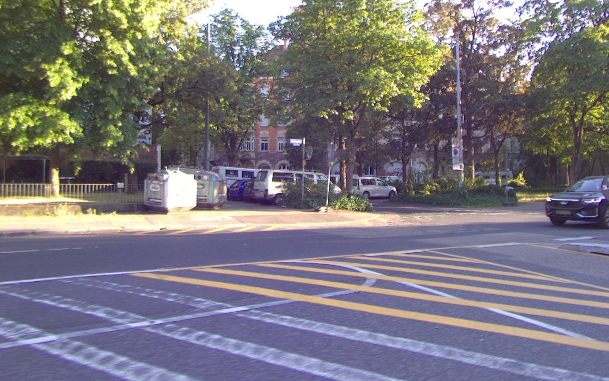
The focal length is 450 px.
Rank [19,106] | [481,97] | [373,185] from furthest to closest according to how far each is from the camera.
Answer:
[373,185] → [481,97] → [19,106]

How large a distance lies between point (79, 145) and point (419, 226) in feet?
42.0

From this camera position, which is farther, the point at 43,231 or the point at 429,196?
the point at 429,196

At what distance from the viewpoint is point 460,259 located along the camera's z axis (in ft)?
26.4

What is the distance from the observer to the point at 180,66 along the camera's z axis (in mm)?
20906

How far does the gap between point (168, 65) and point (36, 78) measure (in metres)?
5.70

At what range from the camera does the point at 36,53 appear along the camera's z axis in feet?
51.8

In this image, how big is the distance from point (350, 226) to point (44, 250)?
8669mm

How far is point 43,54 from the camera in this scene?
15892 mm

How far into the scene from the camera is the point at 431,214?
1928 centimetres

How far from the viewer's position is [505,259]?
322 inches

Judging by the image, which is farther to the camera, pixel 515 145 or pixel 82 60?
pixel 515 145

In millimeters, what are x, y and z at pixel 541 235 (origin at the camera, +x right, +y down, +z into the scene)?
(5919, 1086, 11638)

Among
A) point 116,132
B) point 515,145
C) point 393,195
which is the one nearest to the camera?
point 116,132

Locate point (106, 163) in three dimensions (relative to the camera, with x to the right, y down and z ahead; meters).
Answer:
(-15.22, -1.99, 34.00)

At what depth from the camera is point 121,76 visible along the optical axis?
17.8 meters

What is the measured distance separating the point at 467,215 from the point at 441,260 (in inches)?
456

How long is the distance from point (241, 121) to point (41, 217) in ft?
79.9

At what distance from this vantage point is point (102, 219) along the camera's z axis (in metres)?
14.6

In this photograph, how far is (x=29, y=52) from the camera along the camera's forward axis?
16.5 m

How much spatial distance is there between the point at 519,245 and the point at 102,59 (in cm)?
1544

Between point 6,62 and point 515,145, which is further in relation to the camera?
point 515,145

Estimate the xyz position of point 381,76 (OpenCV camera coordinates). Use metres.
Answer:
(3.40, -4.79, 19.87)
